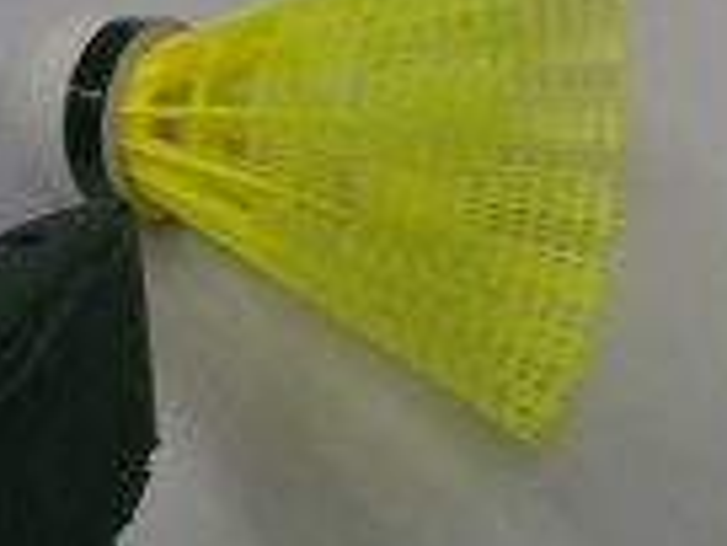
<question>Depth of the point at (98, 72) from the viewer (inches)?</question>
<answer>Its depth is about 5.8 inches.</answer>
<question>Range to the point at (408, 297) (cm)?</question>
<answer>Its depth is about 14.1 centimetres.</answer>
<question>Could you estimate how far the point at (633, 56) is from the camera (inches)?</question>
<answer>It's about 7.2 inches away.</answer>
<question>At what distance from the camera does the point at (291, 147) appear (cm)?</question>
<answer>The camera is 14.0 centimetres from the point at (291, 147).</answer>
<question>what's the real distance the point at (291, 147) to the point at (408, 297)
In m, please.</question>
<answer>It comes to 0.023 metres.</answer>
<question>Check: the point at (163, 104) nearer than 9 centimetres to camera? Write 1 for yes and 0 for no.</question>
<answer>0</answer>
